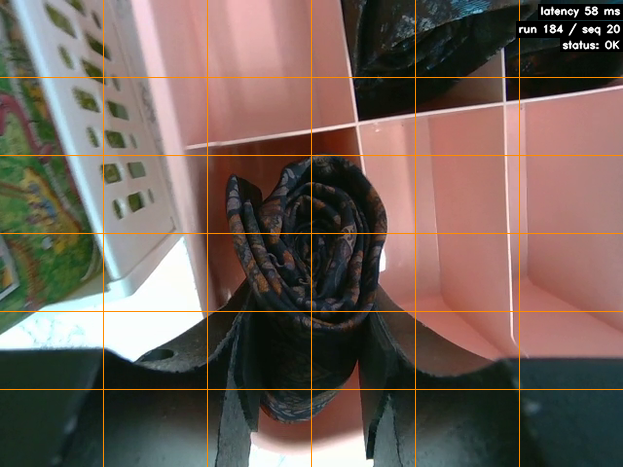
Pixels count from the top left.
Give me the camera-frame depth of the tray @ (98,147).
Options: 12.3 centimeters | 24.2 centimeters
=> 12.3 centimeters
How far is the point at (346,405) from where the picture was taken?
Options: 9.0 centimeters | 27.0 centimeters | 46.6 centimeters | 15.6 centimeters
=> 15.6 centimeters
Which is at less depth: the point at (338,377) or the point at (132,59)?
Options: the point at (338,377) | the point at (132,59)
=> the point at (338,377)
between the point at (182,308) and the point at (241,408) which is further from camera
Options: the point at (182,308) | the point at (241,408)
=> the point at (182,308)
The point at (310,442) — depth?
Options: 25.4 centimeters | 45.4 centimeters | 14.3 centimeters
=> 14.3 centimeters
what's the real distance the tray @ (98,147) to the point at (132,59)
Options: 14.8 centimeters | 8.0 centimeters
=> 8.0 centimeters
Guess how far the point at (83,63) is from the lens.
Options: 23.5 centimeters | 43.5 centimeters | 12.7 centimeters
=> 12.7 centimeters
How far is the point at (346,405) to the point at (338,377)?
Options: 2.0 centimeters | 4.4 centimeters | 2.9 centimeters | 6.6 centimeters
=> 4.4 centimeters
